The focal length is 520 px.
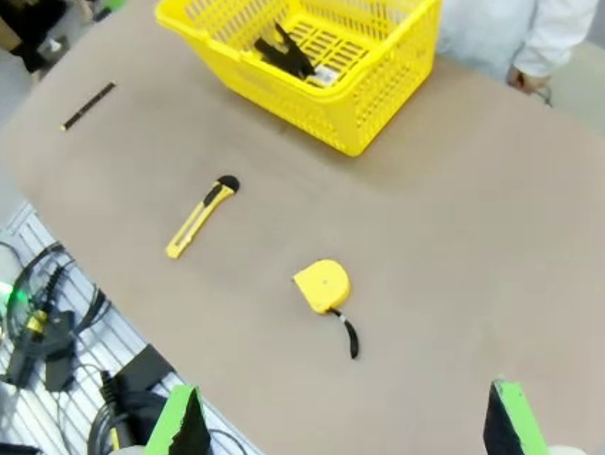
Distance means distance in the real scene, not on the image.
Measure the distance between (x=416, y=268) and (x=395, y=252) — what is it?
0.034 m

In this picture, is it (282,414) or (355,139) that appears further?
(355,139)

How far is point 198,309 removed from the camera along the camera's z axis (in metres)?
0.680

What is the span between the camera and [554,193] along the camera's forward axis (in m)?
0.613

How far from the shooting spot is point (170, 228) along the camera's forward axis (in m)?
0.747

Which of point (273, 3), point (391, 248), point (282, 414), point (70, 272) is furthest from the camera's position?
point (70, 272)

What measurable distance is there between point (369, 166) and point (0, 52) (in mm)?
3207

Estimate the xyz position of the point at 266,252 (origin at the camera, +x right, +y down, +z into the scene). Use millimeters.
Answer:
(-48, 33, 688)

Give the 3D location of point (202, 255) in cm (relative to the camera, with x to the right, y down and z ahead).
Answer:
(-13.9, 3.8, 71.3)

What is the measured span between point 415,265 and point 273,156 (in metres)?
0.265

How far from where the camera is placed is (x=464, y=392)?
547 mm

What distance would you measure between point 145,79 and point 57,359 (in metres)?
0.537

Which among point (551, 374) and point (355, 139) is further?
point (355, 139)

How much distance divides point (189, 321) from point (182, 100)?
38.6 cm

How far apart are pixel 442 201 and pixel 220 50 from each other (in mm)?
339

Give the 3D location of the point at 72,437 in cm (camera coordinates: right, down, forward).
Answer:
(-41.3, 36.6, 80.7)

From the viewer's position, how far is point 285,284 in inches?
26.05

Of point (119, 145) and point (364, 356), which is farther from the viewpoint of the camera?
point (119, 145)

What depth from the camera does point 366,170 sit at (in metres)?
0.698

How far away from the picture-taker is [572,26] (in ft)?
2.419

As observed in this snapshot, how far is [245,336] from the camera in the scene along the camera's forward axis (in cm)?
64.6

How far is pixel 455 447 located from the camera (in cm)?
52.4

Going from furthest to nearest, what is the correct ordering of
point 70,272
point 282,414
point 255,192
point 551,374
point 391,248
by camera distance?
point 70,272 > point 255,192 > point 391,248 > point 282,414 > point 551,374
